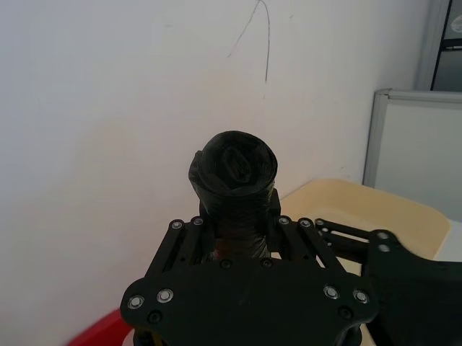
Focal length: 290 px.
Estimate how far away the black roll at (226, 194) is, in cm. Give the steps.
True span ~ 3.9 cm
Endpoints: (198, 194), (271, 194)
Span in pixels = 271 - 198 = 73 px
Depth = focal length * true span / span in pixels = 290 * 3.9 / 73 = 15.5 cm
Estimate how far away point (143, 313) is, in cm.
10.1
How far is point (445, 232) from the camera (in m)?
0.459
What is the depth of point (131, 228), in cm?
34.7
